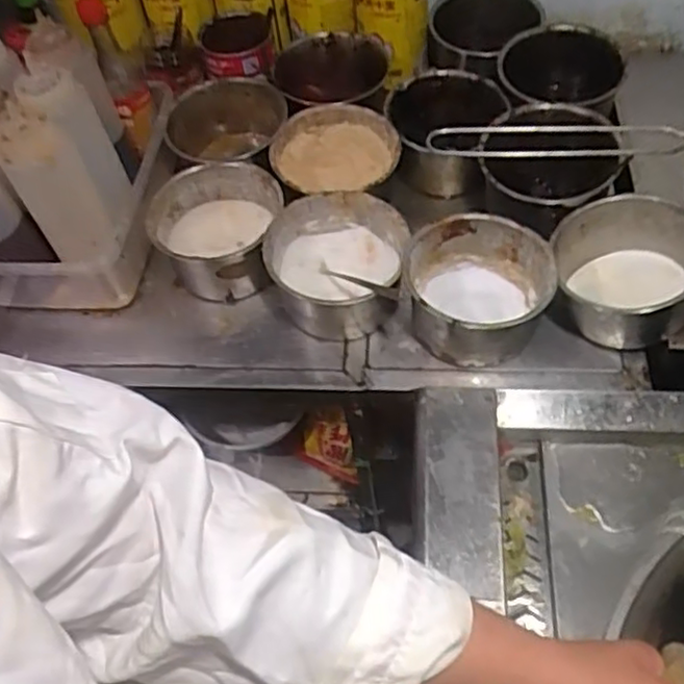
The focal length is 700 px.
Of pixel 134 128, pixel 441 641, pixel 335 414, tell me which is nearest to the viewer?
pixel 441 641

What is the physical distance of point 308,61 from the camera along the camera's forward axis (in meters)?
0.93

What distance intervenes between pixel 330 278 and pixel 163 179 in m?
0.23

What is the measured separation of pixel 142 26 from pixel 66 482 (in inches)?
32.92

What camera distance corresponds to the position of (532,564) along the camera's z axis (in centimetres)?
66.1

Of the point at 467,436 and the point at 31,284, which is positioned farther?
the point at 31,284

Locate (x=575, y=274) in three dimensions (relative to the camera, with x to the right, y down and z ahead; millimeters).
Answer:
(264, -77, 783)

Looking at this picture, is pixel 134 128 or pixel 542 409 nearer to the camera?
pixel 542 409

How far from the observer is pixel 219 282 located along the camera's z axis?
792 mm

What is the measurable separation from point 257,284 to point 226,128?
0.27m

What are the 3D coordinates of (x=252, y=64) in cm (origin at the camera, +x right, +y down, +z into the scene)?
(-11.3, -35.1, 87.7)

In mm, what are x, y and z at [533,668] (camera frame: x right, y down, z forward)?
(107, 182, 390)

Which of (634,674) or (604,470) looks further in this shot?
(604,470)

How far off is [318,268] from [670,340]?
387mm

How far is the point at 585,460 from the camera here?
0.71 metres

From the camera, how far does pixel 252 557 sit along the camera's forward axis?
0.35 metres

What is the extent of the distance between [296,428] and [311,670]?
2.214 ft

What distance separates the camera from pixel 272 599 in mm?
367

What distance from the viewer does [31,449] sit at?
0.28 m

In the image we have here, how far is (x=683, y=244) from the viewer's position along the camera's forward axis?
2.403 feet

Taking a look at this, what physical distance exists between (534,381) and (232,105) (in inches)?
21.18

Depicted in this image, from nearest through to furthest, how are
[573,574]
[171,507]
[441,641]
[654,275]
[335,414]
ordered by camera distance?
[171,507] → [441,641] → [573,574] → [654,275] → [335,414]

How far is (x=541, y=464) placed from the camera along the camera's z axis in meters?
0.71
